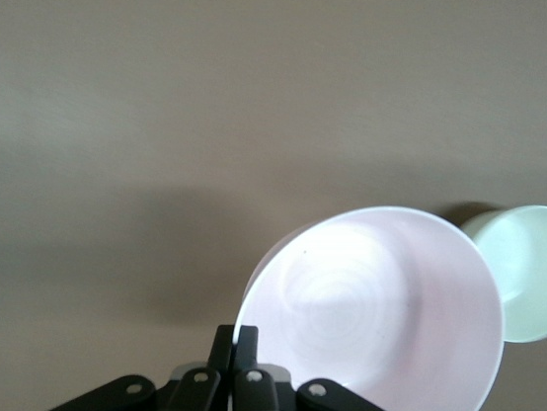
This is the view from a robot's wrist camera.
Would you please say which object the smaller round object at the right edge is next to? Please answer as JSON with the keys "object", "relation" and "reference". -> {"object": "smaller round object", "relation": "next to", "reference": "larger bowl"}
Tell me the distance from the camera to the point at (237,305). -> 33.0 cm.
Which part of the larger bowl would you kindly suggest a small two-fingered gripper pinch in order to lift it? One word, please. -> Rim
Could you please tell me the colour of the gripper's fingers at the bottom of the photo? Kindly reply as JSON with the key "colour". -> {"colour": "black"}
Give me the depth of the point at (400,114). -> 32.7 cm.
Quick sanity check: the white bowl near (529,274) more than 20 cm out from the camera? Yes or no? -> Yes.
